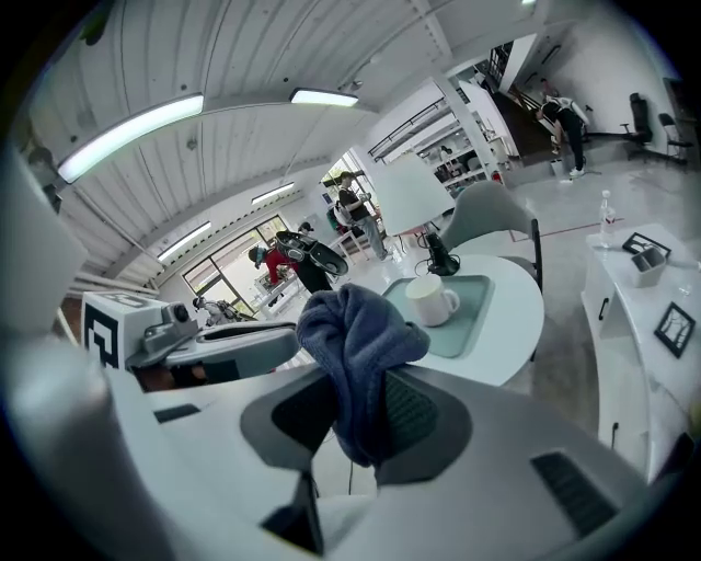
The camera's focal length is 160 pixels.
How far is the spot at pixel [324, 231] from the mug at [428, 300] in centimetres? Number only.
475.3
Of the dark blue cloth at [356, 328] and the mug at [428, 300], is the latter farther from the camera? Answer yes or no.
Yes
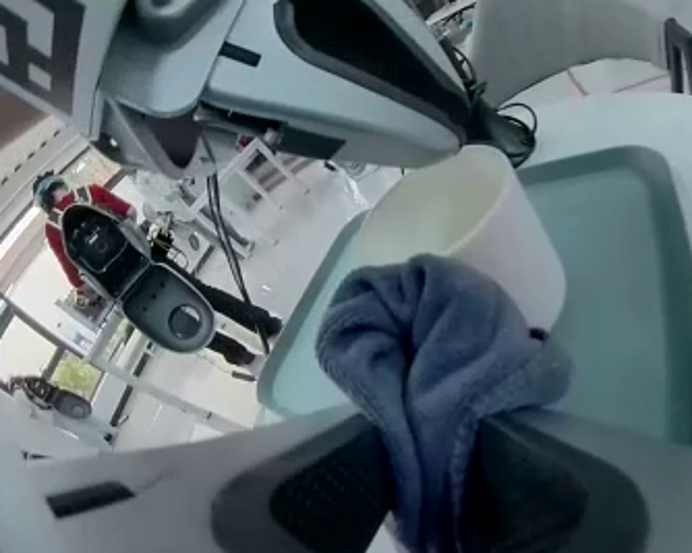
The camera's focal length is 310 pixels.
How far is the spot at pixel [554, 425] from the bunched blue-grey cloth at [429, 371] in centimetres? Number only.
4.0
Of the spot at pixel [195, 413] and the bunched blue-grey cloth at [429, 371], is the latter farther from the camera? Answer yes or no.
No
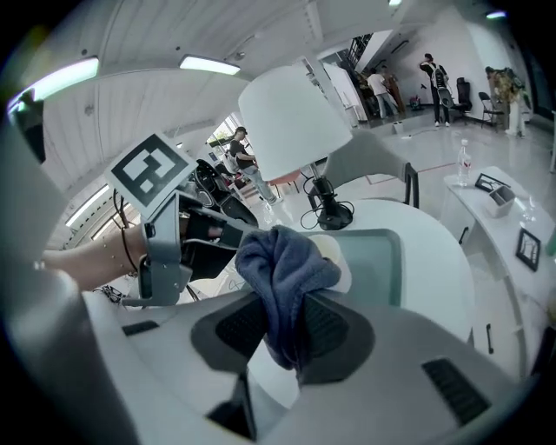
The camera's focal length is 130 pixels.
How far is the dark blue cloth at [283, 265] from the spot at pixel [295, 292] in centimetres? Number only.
2.1
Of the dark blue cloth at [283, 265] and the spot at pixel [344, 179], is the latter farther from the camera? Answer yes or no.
Yes
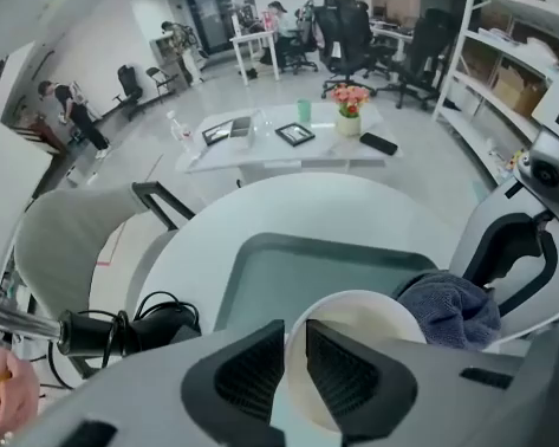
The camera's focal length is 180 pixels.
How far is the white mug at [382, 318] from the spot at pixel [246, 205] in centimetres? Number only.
21.7
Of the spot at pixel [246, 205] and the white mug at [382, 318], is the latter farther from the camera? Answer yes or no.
No
